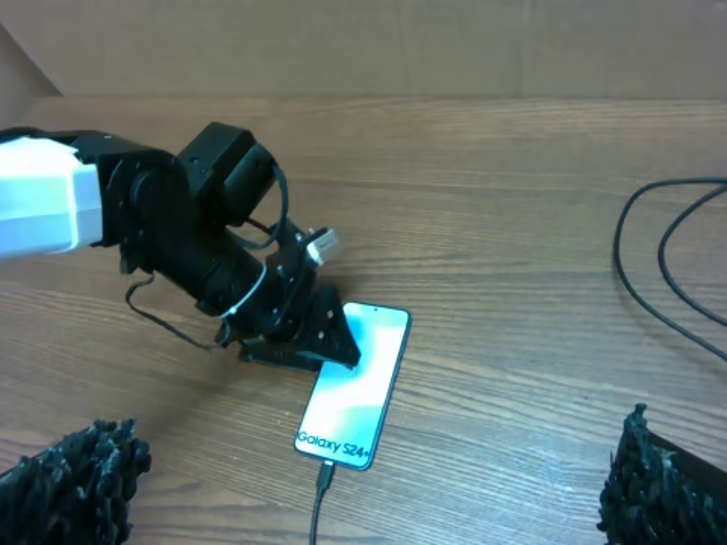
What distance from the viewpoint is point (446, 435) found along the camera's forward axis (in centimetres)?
43.1

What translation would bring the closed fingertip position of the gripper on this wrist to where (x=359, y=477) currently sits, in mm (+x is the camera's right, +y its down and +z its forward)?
(-6, 145, 334)

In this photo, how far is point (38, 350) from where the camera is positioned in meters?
0.593

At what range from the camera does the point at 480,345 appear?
18.40 inches

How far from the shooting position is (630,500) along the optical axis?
8.7cm

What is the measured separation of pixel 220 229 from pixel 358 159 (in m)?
0.306

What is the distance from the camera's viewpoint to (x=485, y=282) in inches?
19.83

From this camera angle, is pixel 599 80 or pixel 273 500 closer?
pixel 273 500

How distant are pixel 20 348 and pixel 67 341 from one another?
64 millimetres

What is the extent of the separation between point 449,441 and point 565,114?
1.398 ft

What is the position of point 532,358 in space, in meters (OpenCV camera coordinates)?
(0.156, 0.079, 0.449)

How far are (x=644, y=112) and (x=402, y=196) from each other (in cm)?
30.7

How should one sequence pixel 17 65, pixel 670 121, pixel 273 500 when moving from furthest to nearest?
pixel 17 65 → pixel 670 121 → pixel 273 500

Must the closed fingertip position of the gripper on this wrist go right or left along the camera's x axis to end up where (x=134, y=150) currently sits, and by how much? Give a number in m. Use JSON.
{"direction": "left", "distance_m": 0.140}

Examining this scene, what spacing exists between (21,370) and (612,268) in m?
0.665

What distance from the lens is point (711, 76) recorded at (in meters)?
0.542

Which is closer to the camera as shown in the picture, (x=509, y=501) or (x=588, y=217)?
(x=509, y=501)

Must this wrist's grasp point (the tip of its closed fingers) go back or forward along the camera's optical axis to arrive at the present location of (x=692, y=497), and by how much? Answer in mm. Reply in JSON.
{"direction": "back", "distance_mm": 25}

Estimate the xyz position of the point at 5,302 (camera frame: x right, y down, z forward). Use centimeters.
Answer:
(-46.9, 3.9, 65.1)

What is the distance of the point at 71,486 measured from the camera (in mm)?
76

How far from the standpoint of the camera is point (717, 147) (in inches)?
20.65

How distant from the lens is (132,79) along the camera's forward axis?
82.5 centimetres

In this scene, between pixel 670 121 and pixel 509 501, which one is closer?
pixel 509 501

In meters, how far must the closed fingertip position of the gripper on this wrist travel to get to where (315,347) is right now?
0.317

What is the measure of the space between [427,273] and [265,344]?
20.1 cm

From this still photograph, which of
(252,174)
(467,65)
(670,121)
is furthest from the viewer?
(467,65)

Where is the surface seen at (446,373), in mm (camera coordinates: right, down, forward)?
(78, 95, 461)
